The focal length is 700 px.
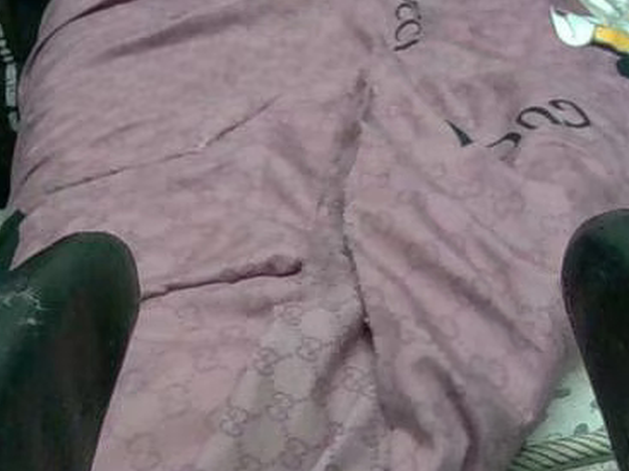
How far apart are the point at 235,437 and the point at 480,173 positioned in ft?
0.578

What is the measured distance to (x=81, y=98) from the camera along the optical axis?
53.4 centimetres

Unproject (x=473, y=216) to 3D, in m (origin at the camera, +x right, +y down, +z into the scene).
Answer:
(0.071, -0.008, 0.314)

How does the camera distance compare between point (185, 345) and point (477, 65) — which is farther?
point (477, 65)

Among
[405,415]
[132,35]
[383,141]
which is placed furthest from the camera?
[132,35]

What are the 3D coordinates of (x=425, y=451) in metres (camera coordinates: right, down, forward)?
(0.038, 0.073, 0.238)

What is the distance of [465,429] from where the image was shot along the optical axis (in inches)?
9.61

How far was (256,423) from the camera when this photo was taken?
24.4 centimetres

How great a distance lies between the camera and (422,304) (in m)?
0.280

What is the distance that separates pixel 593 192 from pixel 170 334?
21.0 centimetres

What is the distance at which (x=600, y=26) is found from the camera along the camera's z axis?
1.846ft

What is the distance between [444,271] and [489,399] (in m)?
0.059

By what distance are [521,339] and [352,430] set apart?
0.076 metres

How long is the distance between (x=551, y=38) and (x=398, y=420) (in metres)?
0.405

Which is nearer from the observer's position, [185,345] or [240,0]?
[185,345]

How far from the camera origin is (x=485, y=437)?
0.243 metres

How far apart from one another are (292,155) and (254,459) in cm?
23.5

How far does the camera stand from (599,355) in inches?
3.57

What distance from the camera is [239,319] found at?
33.5cm

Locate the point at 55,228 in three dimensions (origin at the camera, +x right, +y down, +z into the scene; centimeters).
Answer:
(-15.3, -0.4, 41.1)

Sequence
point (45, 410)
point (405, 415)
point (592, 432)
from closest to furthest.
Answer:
point (45, 410), point (405, 415), point (592, 432)

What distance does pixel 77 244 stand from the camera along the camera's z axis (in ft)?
0.300

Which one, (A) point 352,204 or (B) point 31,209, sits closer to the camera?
(A) point 352,204
